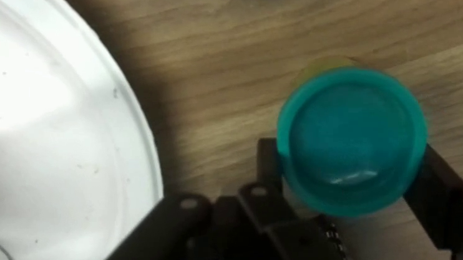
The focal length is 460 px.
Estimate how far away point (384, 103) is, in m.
0.158
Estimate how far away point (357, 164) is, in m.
0.165
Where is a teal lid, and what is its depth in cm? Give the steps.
Location: (352, 143)
Endpoints: (332, 215), (367, 69)
Size in pixels = sqrt((367 - 332)^2 + (215 - 69)^2) = 150 px
Physical size ≈ 5.2 cm
Distance = focal length * physical size / size in pixels = 460 * 5.2 / 150 = 15.9 cm
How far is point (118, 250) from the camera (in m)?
0.100
